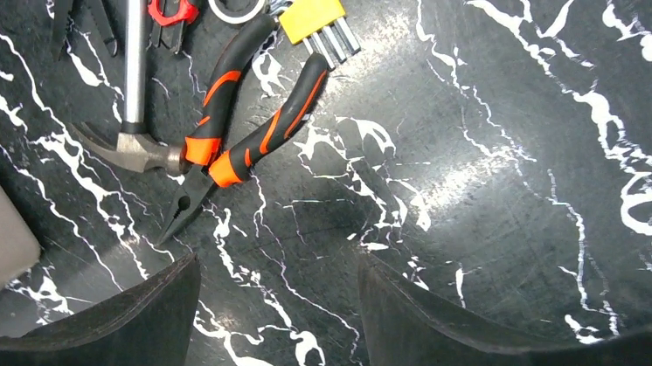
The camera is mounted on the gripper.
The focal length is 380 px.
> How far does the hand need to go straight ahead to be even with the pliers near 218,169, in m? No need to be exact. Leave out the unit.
0.09
